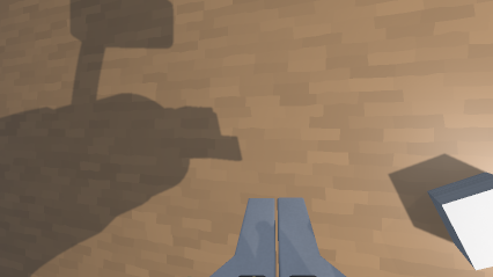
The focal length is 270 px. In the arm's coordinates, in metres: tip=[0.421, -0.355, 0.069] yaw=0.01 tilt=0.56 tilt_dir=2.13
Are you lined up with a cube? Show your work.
Cube: pixel (490, 220)
Where the gripper would land: (322, 171)
Offset right in the picture ≈ 0.090 m
Offset up in the picture ≈ -0.018 m
Picture right, in the arm's axes = (cos(yaw), sin(yaw)) = (cos(0.01), sin(0.01)) = (1.000, 0.010)
Picture up, in the arm's axes = (-sin(yaw), cos(yaw)) = (-0.010, 1.000)
Move = offset right · picture right + offset up · picture up = 0.090 · (1.000, 0.010) + (-0.018) · (-0.010, 1.000) = (0.090, -0.017) m
Target = tip + move = (0.421, -0.355) + (0.090, -0.017) = (0.511, -0.372) m
Length of the move = √(0.090² + (-0.017)²) = 0.092 m
Lined up (within 0.02 m)? 0.092 ≥ 0.02, so no
